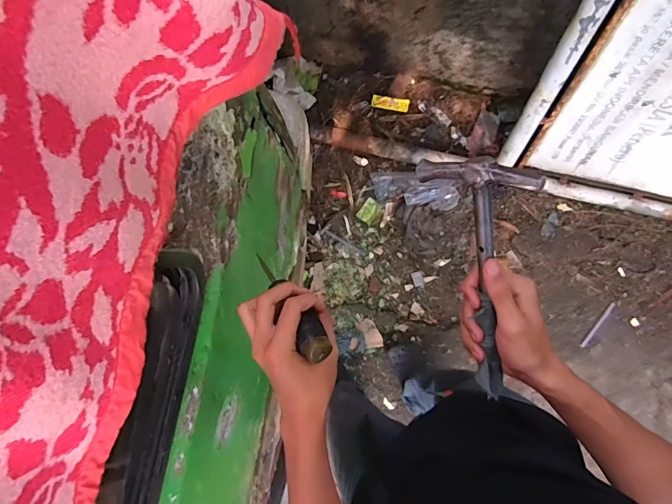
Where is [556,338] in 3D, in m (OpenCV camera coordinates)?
(0.669, 0.264, 1.239)

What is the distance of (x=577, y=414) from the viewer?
37.9 centimetres

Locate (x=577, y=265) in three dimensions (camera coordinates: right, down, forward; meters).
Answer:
(0.777, 0.045, 1.308)

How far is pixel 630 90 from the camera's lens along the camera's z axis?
3.152 ft

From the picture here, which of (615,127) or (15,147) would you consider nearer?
(15,147)

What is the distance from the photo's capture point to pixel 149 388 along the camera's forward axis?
1.503ft

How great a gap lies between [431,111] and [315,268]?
644 millimetres

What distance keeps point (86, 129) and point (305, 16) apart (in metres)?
1.131

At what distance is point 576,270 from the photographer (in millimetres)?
1306

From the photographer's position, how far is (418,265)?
1400 millimetres

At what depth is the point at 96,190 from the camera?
1.024 feet

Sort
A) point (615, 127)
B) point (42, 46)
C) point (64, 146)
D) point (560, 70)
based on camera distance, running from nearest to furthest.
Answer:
point (42, 46) < point (64, 146) < point (560, 70) < point (615, 127)

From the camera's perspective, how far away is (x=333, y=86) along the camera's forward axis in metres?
1.444

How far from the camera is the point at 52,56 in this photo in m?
0.268

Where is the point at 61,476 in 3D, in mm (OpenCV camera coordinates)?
(-210, 173, 348)

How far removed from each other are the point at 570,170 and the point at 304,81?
2.987 ft

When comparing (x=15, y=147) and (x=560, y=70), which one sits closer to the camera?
(x=15, y=147)

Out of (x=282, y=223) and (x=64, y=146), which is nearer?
(x=64, y=146)

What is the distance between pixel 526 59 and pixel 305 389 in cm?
117.9

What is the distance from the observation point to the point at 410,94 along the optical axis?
138.4 centimetres

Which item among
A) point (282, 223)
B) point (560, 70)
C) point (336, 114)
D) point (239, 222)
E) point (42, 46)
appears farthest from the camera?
point (336, 114)

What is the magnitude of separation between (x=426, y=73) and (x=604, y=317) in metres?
0.960

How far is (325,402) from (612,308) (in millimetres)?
1234
